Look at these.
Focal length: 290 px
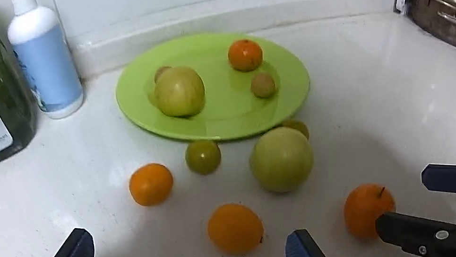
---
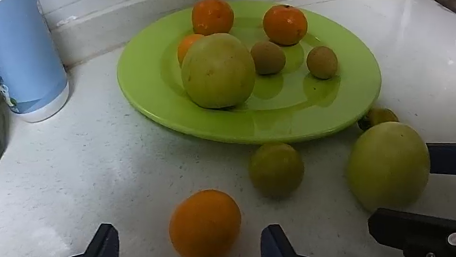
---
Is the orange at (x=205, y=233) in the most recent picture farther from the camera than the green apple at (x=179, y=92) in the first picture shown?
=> no
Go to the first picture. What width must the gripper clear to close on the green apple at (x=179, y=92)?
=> 5 centimeters
